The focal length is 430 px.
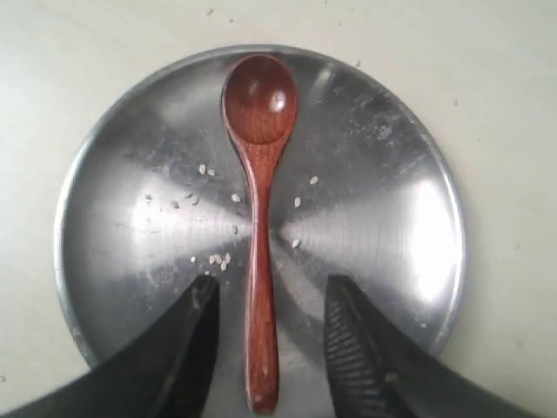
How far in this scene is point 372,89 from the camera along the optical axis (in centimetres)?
22.3

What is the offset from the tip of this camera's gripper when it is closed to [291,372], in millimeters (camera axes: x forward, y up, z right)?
(83, -53, 7)

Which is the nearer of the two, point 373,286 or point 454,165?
point 373,286

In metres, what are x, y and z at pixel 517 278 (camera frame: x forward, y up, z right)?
(0.229, -0.046, 0.127)

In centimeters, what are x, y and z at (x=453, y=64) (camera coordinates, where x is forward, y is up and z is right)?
(24.8, 7.3, 10.1)

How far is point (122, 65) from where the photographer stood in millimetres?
227

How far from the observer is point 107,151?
0.211m

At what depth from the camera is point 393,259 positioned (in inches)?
8.50

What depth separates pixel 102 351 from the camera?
0.193 metres

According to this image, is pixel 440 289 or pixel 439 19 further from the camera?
pixel 439 19

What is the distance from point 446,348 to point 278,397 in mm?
88

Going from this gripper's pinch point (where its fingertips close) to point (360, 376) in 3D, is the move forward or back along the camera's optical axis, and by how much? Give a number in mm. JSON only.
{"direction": "back", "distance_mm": 37}

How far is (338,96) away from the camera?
0.728 ft

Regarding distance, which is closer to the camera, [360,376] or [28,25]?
[360,376]

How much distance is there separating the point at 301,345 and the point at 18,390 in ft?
0.427

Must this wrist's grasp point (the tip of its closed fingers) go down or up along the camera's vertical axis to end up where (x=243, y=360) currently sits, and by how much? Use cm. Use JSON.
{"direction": "down", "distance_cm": 4.7}

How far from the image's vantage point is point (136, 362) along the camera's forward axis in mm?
74

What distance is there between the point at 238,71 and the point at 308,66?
37 mm

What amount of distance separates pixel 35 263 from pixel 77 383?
6.39 inches

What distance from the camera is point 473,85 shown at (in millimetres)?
247

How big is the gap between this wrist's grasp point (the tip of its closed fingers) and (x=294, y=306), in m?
0.095

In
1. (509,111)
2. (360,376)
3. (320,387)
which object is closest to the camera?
(360,376)

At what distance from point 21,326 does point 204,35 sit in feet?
0.563

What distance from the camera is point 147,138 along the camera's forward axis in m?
0.216

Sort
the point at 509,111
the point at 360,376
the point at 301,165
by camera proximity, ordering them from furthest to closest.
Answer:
the point at 509,111, the point at 301,165, the point at 360,376

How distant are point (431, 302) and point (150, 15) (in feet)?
0.685

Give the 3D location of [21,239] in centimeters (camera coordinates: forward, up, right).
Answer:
(20.7, -2.3, -12.2)
